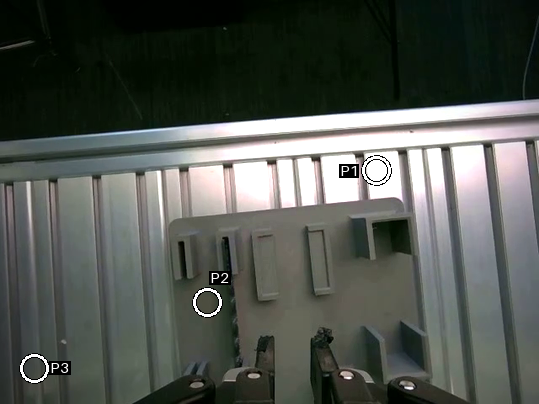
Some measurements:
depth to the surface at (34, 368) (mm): 290
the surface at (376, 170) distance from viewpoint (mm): 300
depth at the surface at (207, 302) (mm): 288
